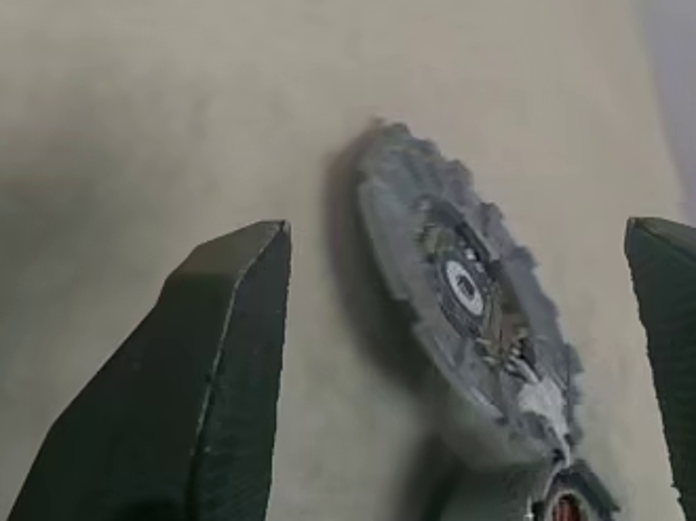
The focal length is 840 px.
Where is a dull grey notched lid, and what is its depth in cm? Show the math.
Position in the image: (462, 283)
Edge pixels: (401, 124), (537, 458)
Size in pixels = √((537 - 401)² + (458 - 124)²) = 361 px
True size ≈ 8.3 cm
Depth = focal length × true size / size in pixels = 840 × 8.3 / 361 = 19.3 cm
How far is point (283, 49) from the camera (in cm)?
18.3
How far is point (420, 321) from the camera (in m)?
0.17
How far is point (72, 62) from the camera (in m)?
0.12
